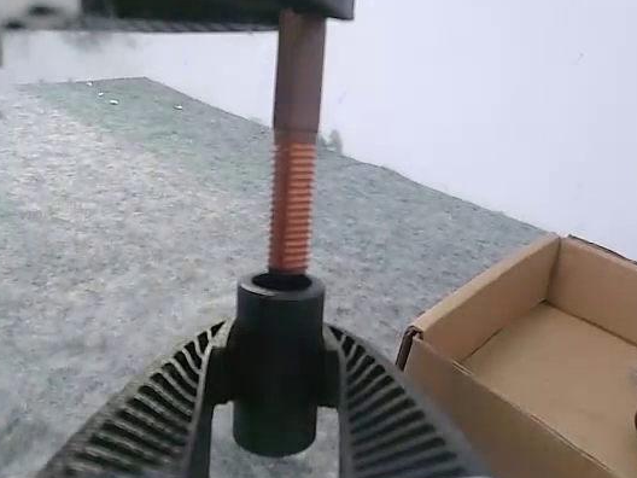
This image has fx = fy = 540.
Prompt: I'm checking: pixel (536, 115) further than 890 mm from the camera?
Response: no

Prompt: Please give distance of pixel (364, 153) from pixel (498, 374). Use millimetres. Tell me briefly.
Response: About 290 mm.

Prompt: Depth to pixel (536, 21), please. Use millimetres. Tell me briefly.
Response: Approximately 383 mm.

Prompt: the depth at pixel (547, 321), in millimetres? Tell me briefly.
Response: About 286 mm from the camera.

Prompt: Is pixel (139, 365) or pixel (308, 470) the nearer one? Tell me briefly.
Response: Pixel (308, 470) is the nearer one.

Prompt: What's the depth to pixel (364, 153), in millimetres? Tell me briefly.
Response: It's roughly 492 mm from the lens.

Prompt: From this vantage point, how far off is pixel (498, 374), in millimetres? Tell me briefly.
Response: It's about 237 mm away.

